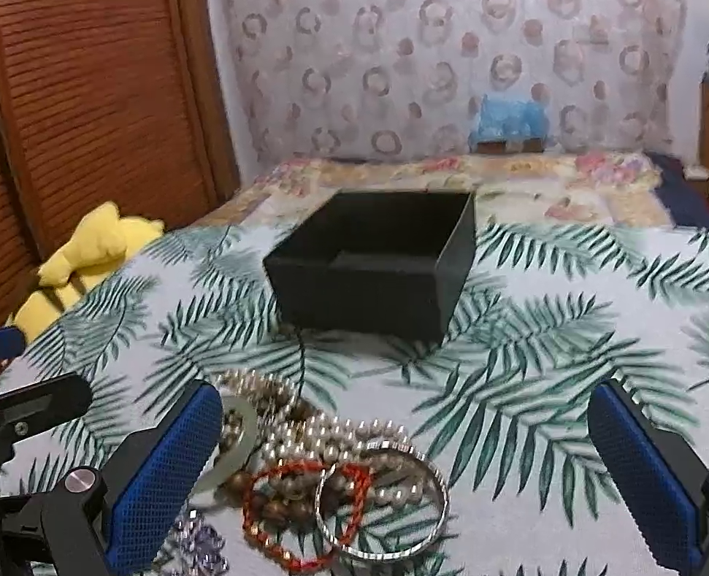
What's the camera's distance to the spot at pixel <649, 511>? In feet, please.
0.2 ft
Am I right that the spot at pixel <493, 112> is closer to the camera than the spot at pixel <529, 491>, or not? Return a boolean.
false
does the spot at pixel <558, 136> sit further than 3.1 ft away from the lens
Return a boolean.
true
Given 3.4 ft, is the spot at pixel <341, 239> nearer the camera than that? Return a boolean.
true
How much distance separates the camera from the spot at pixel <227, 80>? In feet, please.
7.5 ft
